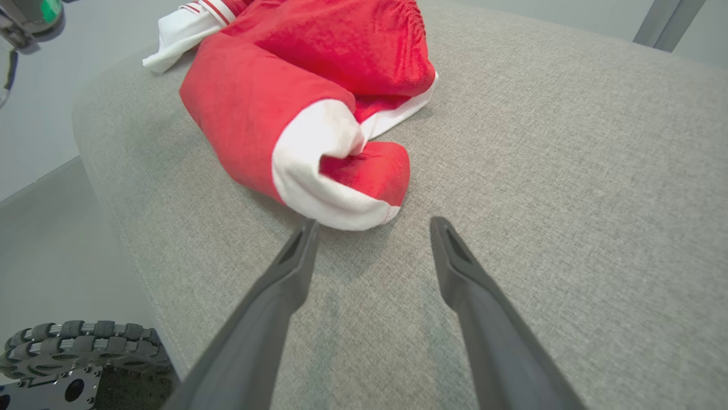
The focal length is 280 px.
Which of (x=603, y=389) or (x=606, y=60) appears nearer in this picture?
(x=603, y=389)

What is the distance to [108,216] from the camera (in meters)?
0.219

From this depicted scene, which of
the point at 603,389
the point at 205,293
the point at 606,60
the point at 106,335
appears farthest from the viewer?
the point at 106,335

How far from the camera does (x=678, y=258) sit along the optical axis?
0.118 m

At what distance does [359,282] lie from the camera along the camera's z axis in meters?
0.138

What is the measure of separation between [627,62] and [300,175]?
11.37 inches

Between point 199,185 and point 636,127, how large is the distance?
292 mm

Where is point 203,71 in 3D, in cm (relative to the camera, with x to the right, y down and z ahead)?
(-9.9, -8.2, 17.2)

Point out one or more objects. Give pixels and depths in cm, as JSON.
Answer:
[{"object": "shorts", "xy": [273, 97], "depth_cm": 12.5}]

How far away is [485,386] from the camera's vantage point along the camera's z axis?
0.062 meters

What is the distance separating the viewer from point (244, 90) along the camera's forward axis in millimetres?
138

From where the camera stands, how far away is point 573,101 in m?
0.190

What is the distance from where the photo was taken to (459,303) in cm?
7.7

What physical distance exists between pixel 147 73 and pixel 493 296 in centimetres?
44.1

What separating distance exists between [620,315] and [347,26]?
20.0 cm

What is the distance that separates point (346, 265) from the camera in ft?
0.470

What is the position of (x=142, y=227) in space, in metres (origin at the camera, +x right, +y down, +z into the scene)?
(-0.161, 0.018, 0.201)

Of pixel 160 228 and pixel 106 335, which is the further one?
pixel 106 335
